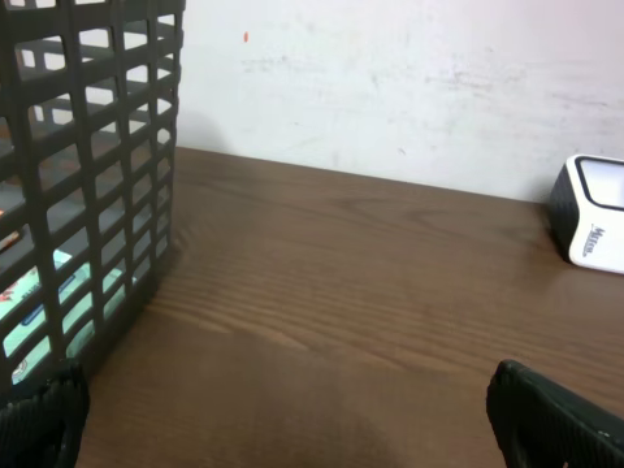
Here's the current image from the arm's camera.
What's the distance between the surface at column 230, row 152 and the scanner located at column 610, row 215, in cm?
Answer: around 47.4 cm
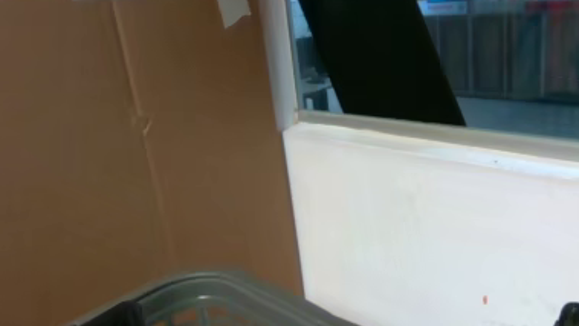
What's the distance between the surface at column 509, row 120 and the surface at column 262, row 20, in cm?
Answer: around 38.1 cm
